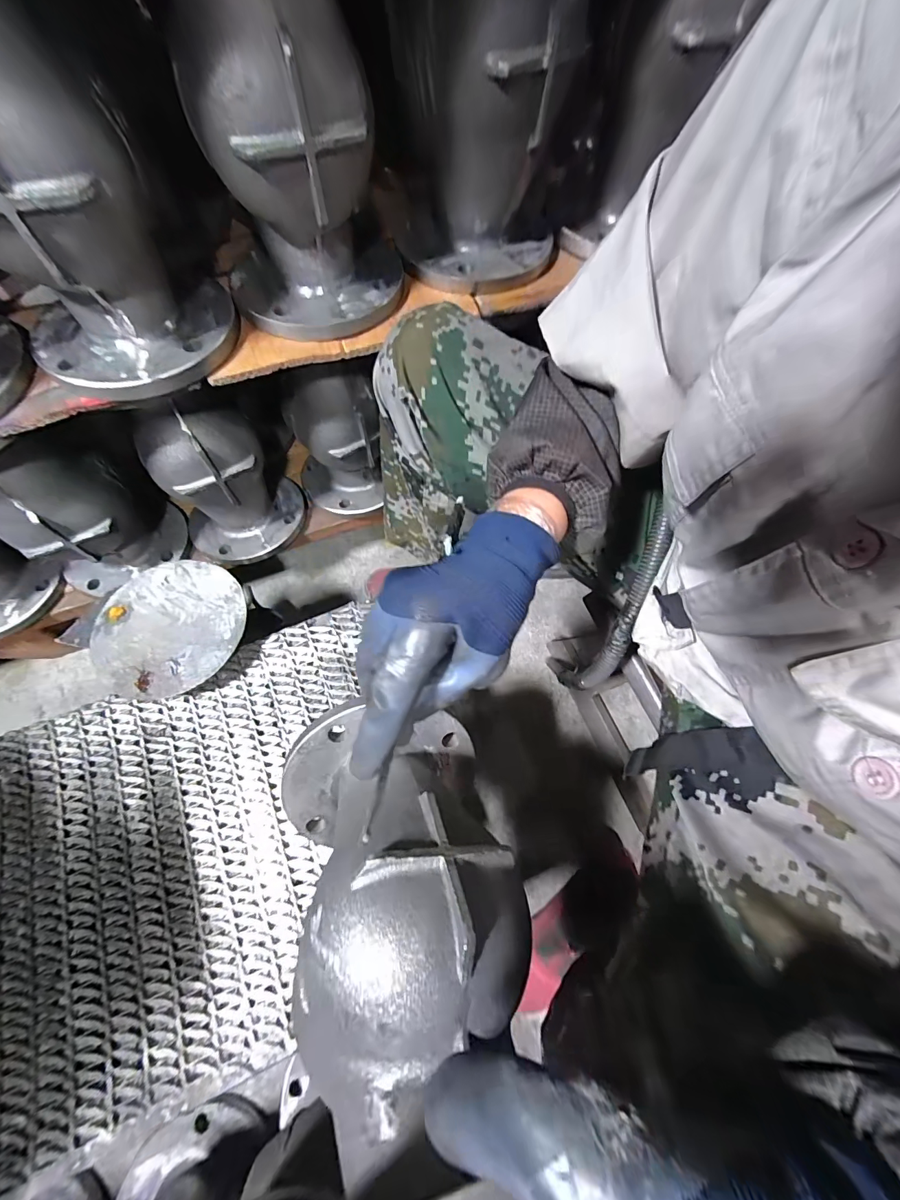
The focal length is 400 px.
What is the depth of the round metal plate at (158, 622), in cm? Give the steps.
Opposite edges: (91, 629), (245, 628)
True span ≈ 17.6 cm
Span in the image = √((245 − 91)² + (629 − 628)²) = 154 px
Depth = focal length × true span / span in the image = 400 × 17.6 / 154 = 45.7 cm
